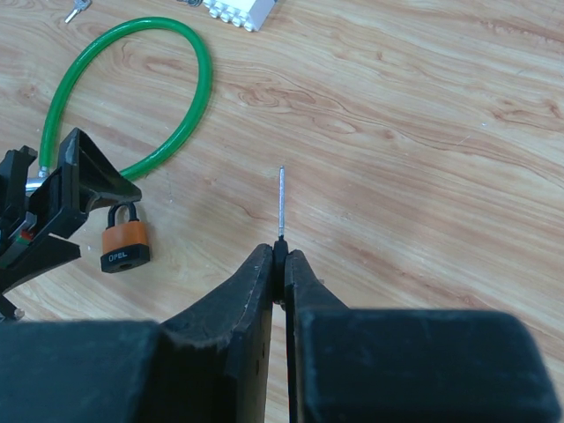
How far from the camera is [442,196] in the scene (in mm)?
327

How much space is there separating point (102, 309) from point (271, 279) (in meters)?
0.319

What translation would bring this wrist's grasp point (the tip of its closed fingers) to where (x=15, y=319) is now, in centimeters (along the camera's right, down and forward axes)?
(-14.6, 4.2, 6.3)

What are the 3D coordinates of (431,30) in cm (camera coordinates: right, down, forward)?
(14.5, -17.6, 35.9)

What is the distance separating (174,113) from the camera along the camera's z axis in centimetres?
41.3

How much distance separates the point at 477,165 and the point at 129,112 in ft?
1.198

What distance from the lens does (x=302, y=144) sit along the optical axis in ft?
1.211

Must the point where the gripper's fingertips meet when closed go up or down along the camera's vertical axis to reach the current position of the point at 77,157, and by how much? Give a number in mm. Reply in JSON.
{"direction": "up", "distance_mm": 55}

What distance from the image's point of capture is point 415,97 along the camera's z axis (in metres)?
0.350

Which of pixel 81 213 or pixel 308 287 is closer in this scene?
pixel 308 287

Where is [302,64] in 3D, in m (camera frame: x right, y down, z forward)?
(0.022, -0.151, 0.386)

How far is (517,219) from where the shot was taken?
30.8 cm

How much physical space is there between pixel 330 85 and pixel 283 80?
0.161 ft

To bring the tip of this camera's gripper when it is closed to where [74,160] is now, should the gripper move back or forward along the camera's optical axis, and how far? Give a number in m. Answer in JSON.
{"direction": "forward", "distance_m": 0.115}

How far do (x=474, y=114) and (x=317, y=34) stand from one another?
0.176 metres

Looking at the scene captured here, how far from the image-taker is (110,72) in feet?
1.467

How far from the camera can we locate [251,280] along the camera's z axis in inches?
4.29

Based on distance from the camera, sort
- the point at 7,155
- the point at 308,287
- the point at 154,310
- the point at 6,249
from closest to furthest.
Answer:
the point at 308,287 < the point at 6,249 < the point at 7,155 < the point at 154,310

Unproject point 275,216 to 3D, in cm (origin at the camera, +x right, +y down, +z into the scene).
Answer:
(-0.6, 0.5, 36.1)

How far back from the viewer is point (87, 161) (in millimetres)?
292

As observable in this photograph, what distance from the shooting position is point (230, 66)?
40.8 cm

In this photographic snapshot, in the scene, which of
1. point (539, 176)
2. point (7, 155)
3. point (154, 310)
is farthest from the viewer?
point (154, 310)

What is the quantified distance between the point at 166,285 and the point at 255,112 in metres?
0.195

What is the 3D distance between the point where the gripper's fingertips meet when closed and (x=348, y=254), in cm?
19.8

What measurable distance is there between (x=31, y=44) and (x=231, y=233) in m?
0.378

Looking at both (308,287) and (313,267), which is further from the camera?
(313,267)
